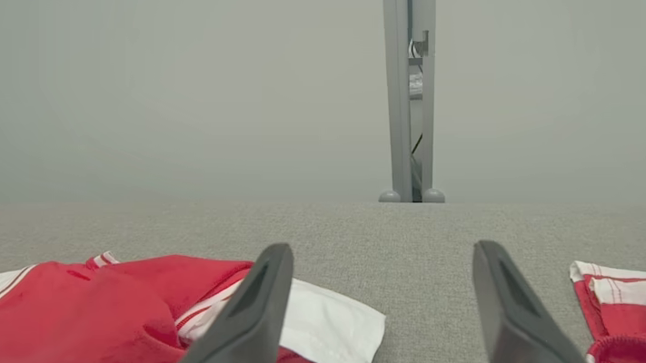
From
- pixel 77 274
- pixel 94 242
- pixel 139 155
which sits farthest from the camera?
pixel 139 155

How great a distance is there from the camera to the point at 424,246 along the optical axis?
388mm

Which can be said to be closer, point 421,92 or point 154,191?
point 421,92

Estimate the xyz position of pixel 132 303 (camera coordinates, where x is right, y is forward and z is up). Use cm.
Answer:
(-9.3, 23.1, -6.0)

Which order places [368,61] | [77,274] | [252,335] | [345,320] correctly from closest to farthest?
[252,335] < [345,320] < [77,274] < [368,61]

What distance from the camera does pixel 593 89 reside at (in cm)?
63.7

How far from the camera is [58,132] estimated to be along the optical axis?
2.755 feet

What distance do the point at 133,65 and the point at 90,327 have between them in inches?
24.65

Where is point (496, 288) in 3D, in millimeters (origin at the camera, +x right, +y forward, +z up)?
(34, 85, -21)

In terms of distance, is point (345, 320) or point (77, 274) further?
point (77, 274)

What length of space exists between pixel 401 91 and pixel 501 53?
162mm

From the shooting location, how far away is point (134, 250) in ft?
1.420

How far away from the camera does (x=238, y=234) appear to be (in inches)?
17.33

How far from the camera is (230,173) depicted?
2.696 feet

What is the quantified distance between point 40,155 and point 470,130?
2.509 feet

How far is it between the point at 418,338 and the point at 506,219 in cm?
19.3

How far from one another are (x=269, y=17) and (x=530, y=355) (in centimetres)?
68.7

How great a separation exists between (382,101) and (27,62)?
586 millimetres

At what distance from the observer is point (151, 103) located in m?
0.786

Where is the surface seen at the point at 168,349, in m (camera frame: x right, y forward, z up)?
(-0.071, 0.218, -0.078)

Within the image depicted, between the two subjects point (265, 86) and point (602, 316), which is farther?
point (265, 86)

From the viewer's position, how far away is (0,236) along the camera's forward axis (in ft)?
1.629

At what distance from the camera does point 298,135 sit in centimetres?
76.9
